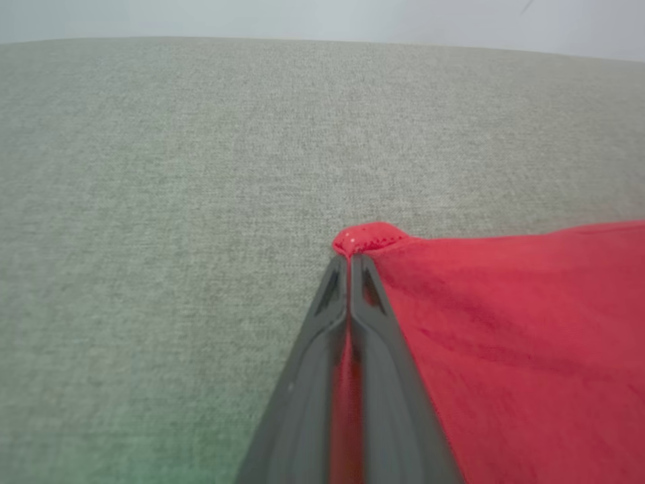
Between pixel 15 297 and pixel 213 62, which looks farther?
pixel 213 62

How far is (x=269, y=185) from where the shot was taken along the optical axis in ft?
0.42

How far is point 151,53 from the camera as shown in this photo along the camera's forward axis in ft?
0.71

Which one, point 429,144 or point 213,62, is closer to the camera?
point 429,144

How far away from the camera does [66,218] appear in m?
0.12

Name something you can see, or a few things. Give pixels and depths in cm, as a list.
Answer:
- jersey (586, 323): 9.2 cm

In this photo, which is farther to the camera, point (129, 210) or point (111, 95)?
point (111, 95)

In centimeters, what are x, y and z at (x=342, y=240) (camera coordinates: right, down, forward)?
(0.7, 0.0, 11.1)

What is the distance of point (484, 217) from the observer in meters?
0.12

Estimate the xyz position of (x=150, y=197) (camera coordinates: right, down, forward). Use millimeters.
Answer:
(-64, -16, 125)

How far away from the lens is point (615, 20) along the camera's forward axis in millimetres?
365

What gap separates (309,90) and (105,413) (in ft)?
0.55

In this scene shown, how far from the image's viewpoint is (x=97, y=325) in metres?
0.09

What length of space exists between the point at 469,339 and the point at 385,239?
1.64 inches

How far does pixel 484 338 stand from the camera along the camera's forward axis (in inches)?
3.58

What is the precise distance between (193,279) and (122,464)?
50mm

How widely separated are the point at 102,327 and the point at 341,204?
85mm

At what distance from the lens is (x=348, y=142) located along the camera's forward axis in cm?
14.9
